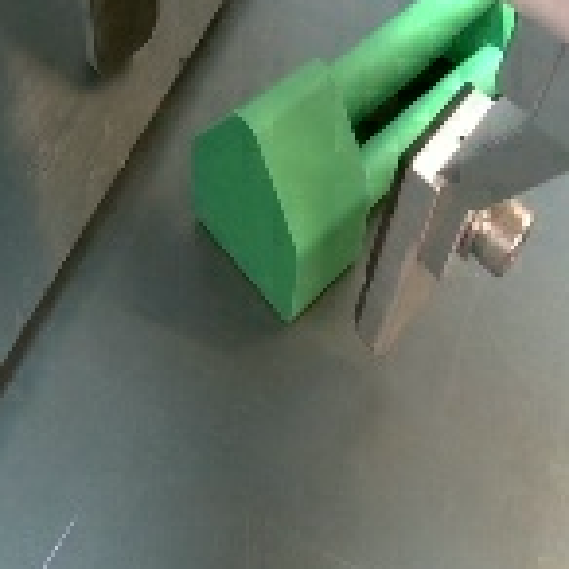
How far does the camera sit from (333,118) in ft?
0.478

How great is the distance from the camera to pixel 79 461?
135 millimetres

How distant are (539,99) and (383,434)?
69 mm

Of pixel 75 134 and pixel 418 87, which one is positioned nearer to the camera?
pixel 75 134

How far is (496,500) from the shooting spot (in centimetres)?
13.9

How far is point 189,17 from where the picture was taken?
0.195m

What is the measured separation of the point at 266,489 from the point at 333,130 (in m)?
0.064

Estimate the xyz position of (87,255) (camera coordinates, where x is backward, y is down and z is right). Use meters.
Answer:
(-0.162, -0.006, -0.054)

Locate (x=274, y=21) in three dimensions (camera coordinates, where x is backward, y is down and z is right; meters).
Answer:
(-0.217, -0.070, -0.004)

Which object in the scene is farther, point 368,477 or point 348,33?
point 348,33

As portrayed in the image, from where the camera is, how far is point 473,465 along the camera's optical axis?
143 millimetres

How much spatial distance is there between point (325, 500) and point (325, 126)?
0.208 feet

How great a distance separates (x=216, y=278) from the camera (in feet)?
0.531

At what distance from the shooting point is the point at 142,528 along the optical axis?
129mm

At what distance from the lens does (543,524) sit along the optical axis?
13.8 centimetres

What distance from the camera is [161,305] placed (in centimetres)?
15.6

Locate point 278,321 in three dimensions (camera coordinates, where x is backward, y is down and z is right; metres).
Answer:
(-0.157, 0.007, -0.002)

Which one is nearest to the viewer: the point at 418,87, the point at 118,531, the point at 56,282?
the point at 118,531

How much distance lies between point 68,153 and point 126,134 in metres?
0.020

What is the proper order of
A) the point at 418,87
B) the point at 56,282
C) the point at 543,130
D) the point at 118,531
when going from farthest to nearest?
the point at 418,87 > the point at 56,282 > the point at 118,531 > the point at 543,130

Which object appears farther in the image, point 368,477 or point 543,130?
point 368,477

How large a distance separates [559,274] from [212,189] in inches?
3.65
